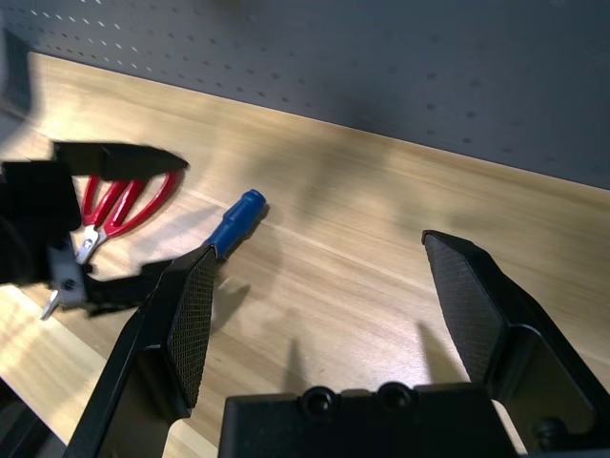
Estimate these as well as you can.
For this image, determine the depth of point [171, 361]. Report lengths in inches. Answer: 3.2 in
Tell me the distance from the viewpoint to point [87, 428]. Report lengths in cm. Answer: 6.3 cm
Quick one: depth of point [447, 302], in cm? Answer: 11.1 cm
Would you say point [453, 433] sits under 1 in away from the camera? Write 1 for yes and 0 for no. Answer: 0
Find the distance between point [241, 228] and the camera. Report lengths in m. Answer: 0.262 m
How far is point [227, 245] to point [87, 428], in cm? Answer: 19.7 cm
